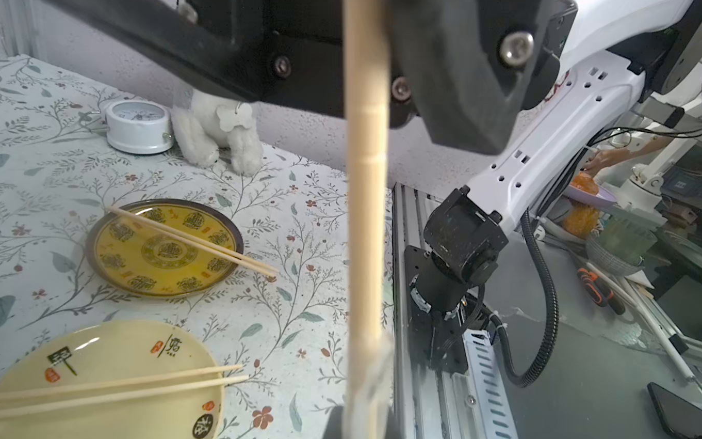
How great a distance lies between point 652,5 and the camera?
272 millimetres

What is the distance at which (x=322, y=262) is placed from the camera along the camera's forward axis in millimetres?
462

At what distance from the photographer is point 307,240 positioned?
1.602 feet

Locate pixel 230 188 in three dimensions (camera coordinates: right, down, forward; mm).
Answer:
(-180, -43, 533)

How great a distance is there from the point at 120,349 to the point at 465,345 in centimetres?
35.9

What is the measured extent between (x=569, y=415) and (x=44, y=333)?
1.759 feet

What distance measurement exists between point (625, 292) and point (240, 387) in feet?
2.44

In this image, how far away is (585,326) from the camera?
53.9 centimetres

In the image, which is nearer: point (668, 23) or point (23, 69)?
point (668, 23)

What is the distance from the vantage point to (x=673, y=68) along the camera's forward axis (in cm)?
30.5

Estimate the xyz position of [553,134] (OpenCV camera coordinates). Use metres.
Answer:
(0.209, -0.082, 0.348)

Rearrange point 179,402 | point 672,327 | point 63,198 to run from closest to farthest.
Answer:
point 179,402
point 63,198
point 672,327

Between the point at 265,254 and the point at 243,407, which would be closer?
the point at 243,407

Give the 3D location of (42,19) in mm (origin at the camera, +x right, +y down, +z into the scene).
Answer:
(-545, -332, 650)

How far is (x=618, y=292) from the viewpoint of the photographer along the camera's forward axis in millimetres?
630

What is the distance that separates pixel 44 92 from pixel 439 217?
652 millimetres

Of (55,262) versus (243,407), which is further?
(55,262)

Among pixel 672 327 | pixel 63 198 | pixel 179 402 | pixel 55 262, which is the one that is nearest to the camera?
pixel 179 402

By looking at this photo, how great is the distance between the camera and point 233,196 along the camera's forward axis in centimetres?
52.0

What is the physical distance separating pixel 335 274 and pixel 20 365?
292 mm

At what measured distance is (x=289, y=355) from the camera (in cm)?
34.5

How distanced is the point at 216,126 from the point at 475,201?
1.254 feet

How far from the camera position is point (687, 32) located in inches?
11.32
